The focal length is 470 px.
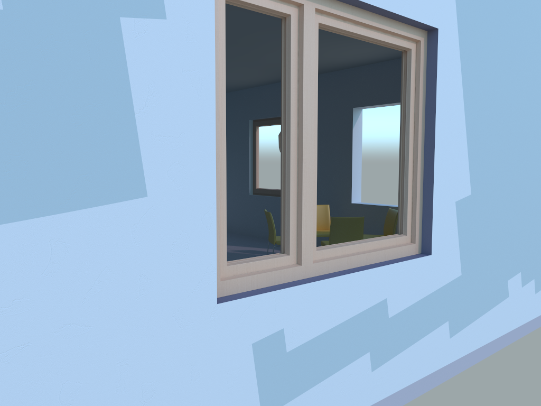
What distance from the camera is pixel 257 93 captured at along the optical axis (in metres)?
7.70

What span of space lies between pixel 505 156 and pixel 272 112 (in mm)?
4629

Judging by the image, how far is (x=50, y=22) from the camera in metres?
1.31

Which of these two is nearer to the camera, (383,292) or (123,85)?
(123,85)

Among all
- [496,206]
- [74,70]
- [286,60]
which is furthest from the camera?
[496,206]

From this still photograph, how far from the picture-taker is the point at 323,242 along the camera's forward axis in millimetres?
5137

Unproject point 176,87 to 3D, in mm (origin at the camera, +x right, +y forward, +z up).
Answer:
(-314, 1571, 387)

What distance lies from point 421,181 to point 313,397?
1345mm

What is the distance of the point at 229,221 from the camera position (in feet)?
27.8

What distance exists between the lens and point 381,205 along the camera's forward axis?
19.6 feet

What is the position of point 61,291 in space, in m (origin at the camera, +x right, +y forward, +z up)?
(-0.61, 1.37, -0.26)

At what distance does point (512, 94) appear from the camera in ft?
10.6

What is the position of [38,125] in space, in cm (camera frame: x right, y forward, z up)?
(-64, 130, 22)

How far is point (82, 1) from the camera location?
1.36 metres

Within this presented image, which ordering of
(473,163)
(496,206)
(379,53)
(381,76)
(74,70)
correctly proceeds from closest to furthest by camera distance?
(74,70) → (473,163) → (496,206) → (379,53) → (381,76)

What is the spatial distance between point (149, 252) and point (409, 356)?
1.73 metres

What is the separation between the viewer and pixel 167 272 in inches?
62.7

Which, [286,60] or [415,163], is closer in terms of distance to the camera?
[286,60]

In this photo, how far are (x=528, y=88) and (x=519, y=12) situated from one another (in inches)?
20.9

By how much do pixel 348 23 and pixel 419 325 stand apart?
167cm

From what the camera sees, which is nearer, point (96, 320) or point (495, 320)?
point (96, 320)

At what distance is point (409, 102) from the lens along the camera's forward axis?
2617mm

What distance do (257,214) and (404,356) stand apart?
5.42 meters
